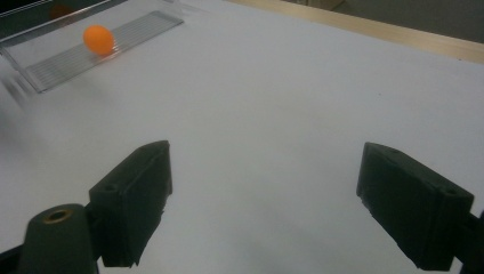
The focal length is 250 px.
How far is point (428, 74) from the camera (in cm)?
28.2
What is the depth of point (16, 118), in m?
0.297
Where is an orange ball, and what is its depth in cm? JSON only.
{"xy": [98, 37], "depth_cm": 35.3}
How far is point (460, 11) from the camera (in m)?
1.712
